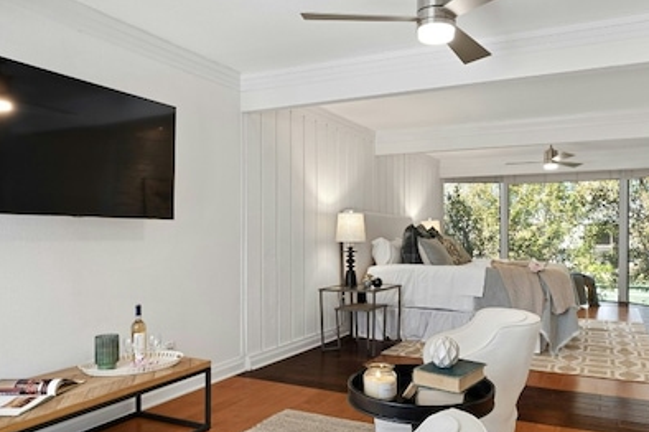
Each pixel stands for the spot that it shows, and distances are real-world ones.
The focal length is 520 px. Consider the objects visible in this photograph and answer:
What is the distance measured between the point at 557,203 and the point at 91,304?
7.70 metres

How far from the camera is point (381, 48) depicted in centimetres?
370

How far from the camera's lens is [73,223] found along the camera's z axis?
3156mm

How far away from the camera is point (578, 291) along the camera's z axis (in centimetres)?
676

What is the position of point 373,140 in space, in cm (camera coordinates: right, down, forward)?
(65, -95, 668)

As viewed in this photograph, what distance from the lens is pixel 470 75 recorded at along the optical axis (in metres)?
3.44

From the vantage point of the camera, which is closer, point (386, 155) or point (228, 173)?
point (228, 173)

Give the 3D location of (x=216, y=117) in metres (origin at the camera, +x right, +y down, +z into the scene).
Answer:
(-0.82, -0.76, 4.22)

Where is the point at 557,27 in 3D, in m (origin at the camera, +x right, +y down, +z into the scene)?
(1.46, -1.17, 3.16)

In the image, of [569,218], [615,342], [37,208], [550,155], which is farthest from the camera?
[569,218]

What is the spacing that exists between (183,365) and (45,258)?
0.94m

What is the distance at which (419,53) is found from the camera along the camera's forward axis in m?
3.65

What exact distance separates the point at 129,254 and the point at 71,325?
1.82ft

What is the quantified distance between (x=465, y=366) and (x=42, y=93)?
2466 mm

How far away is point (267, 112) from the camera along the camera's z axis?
4701 millimetres

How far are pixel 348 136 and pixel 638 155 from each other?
4.55m

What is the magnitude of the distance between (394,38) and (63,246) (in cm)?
239

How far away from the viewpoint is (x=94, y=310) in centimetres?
326

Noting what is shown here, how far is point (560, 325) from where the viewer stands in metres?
4.95

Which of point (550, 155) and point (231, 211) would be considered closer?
point (231, 211)

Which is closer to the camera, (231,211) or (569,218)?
(231,211)

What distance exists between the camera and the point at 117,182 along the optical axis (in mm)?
3224

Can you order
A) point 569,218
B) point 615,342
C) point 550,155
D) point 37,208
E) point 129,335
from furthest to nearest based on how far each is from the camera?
point 569,218 > point 550,155 > point 615,342 > point 129,335 > point 37,208
